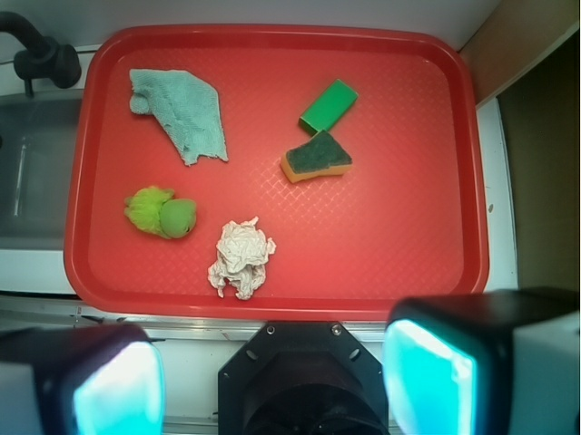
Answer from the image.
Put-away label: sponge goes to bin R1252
Judging from the image, how far is the green block at (x=328, y=105) from the light blue cloth at (x=181, y=111) in mm? No need to be exact. Spell it out.
Answer: one hundred forty-three millimetres
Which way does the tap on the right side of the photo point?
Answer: The tap is on the left, not the right
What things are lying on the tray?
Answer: A cloth, a green block, a sponge, a green toy and crumpled paper
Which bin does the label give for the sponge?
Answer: Bin R1252
Straight-line distance, the crumpled white paper at (x=241, y=257) to the tray at (x=399, y=264) in mm? No need to be exact. Spell it out.
Answer: one hundred forty-nine millimetres
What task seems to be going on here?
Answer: The gripper seems to be positioned to pick up small items from a tray.
